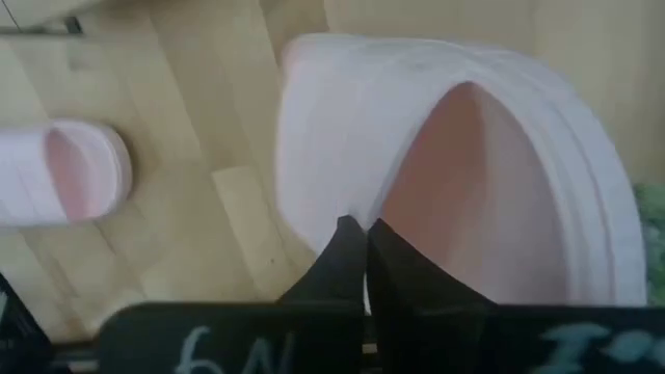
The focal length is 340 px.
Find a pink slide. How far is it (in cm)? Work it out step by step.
Location: (65, 166)
Opposite edges: (65, 119), (65, 222)
Apparent size = 222 - 119 = 103 px
Physical size ≈ 9.5 cm
Depth = focal length * physical size / apparent size = 340 * 9.5 / 103 = 31.4 cm
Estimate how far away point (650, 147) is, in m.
0.255
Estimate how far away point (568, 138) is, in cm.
9.4
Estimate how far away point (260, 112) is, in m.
0.291
